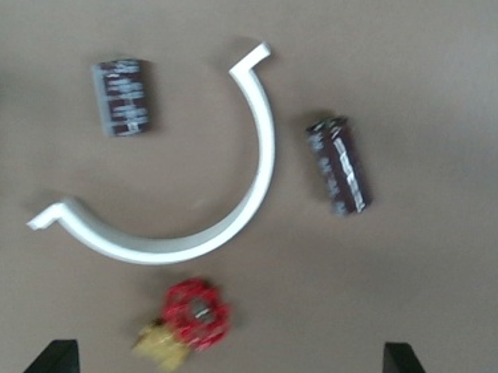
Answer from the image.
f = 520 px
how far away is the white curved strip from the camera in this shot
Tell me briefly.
358 mm from the camera.

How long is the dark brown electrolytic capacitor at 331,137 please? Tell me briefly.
close to 65 mm

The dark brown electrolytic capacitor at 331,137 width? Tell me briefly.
Roughly 26 mm.

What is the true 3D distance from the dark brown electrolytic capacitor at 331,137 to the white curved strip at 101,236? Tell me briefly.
The distance is about 172 mm.

